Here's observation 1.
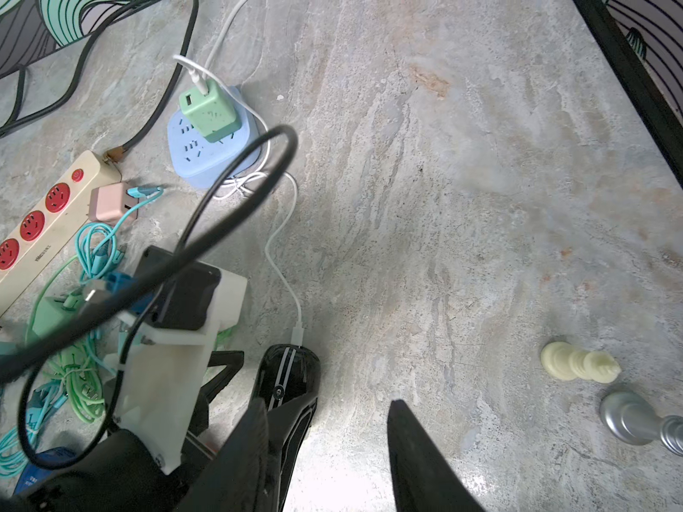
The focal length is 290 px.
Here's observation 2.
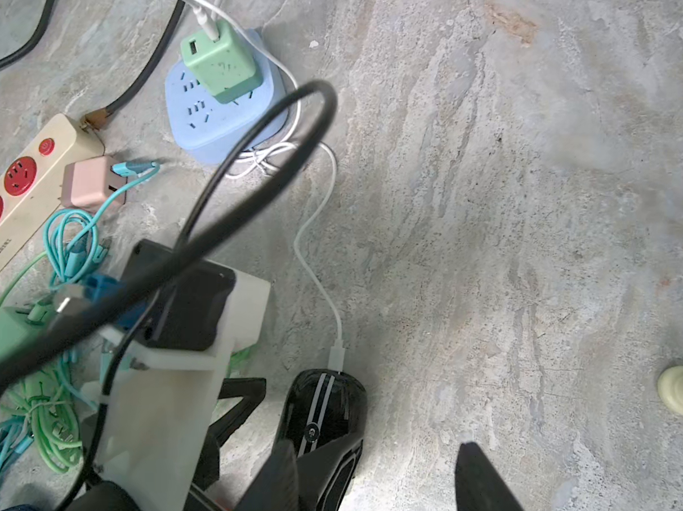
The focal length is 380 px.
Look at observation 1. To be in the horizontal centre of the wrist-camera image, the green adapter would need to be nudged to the right.
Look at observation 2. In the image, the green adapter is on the left.
